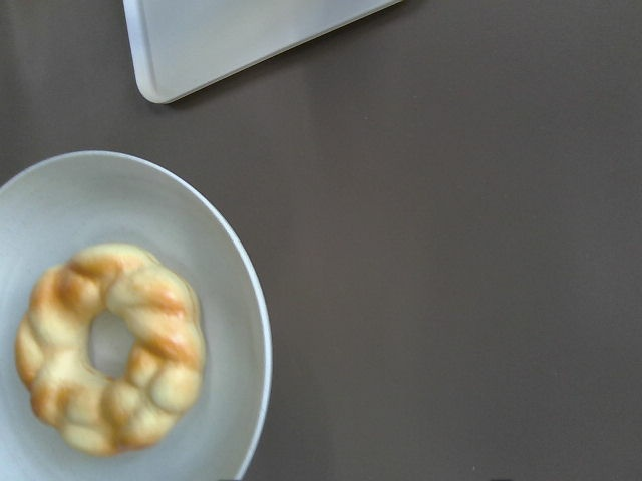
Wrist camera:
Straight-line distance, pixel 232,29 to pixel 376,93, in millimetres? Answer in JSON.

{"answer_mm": 157}

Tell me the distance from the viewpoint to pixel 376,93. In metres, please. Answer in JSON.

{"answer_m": 0.366}

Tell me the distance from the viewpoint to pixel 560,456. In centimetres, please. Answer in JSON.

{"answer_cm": 31.0}

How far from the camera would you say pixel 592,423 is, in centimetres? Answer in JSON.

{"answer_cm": 30.2}

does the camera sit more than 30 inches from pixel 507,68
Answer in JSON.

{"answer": false}

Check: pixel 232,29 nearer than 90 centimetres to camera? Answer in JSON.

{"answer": true}

